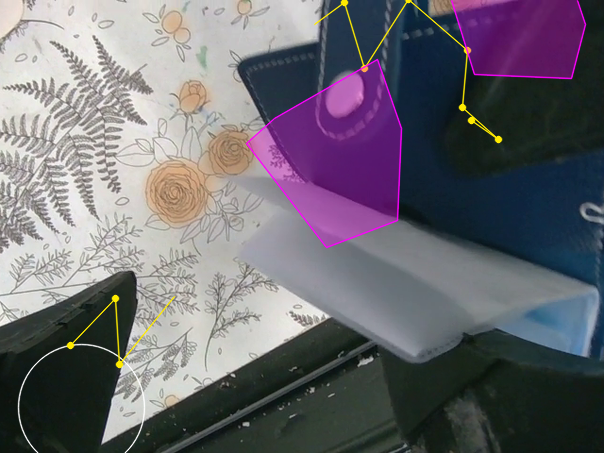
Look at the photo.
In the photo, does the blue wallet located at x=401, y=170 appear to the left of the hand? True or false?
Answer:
False.
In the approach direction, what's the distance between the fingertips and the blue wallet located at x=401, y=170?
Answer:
About 0.7 cm.
